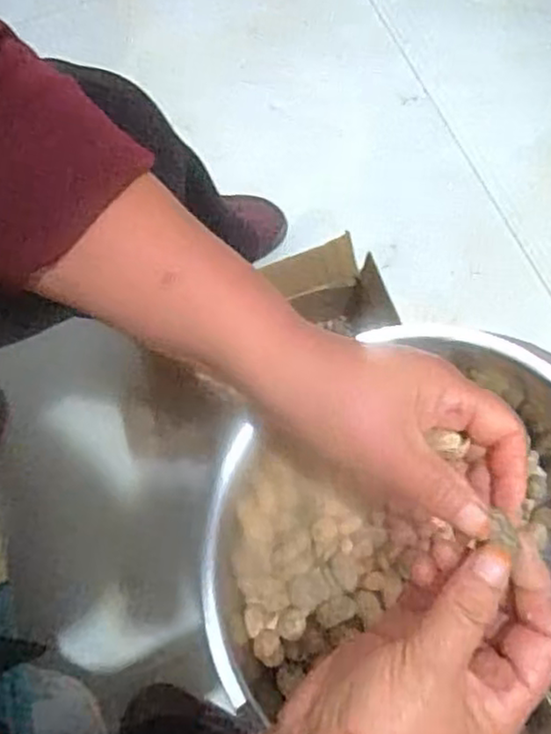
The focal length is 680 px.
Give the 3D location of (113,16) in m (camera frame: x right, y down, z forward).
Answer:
(-0.227, -0.502, 0.921)

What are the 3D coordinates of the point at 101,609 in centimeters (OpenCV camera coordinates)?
(-16.7, 22.9, 75.9)

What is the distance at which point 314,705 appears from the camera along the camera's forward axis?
288mm

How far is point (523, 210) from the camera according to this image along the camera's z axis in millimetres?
834

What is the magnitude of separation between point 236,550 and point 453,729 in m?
0.169

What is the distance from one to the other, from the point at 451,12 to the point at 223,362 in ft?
2.652

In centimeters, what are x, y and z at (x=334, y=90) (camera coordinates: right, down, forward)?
(8.1, -38.0, 87.0)

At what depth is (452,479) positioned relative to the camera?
0.295m

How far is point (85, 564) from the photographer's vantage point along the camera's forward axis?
0.774 m

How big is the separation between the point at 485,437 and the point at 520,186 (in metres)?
0.635

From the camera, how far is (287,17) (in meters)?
0.896

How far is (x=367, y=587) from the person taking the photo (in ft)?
1.382

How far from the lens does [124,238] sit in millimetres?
305

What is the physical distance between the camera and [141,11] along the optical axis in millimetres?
912

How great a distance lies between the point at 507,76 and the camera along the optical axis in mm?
848
